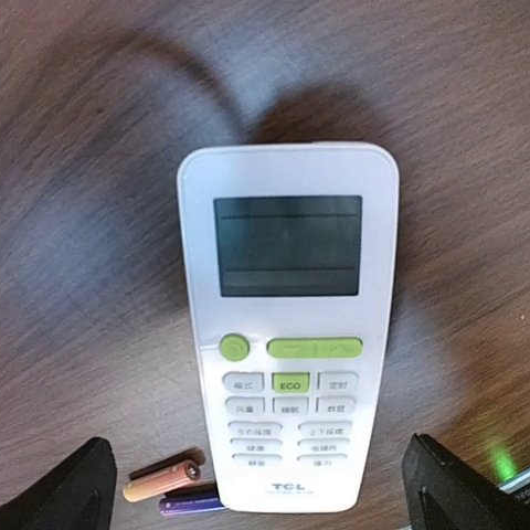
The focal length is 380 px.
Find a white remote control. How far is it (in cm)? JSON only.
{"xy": [288, 225], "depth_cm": 9.1}
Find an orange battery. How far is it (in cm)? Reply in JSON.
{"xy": [183, 474], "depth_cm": 13.8}
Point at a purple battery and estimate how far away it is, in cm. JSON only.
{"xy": [202, 502], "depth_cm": 14.5}
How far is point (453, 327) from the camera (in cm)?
11.5
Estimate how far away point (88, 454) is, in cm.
7.4
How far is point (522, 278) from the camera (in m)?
0.107
